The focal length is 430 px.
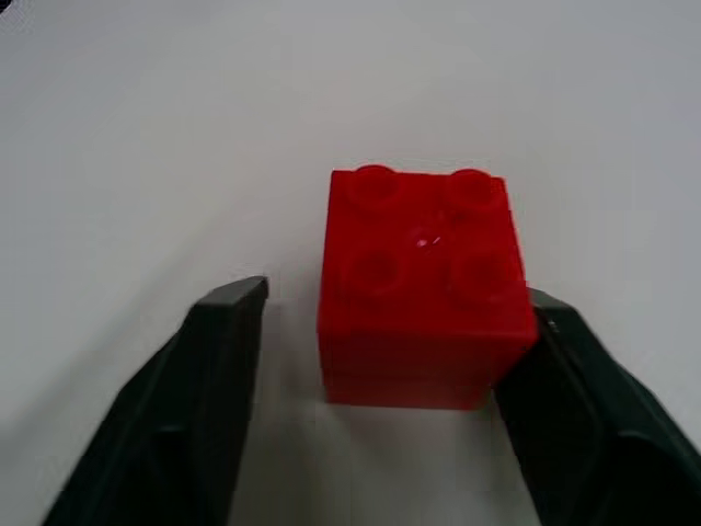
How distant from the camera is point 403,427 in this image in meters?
0.089

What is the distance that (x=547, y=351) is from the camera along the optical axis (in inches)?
2.69

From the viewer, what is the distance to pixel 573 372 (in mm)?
63

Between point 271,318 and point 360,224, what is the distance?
3.9 centimetres

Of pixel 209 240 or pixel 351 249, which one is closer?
pixel 351 249

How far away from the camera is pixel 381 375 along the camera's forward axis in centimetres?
7.7

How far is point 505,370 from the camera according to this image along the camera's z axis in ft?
0.248

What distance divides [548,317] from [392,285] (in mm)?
29

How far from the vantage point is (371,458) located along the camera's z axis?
0.283 ft

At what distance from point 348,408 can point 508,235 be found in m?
0.048

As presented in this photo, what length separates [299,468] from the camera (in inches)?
3.36

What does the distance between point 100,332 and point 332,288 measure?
0.067m

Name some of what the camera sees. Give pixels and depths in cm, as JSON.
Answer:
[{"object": "red cube", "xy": [421, 288], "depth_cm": 6.7}]

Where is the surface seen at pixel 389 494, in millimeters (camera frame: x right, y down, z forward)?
(8, 46, 83)

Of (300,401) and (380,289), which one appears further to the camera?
(300,401)

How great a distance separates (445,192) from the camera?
77 mm

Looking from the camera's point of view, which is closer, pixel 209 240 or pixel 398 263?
pixel 398 263

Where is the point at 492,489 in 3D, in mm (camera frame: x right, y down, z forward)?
(28, 45, 83)
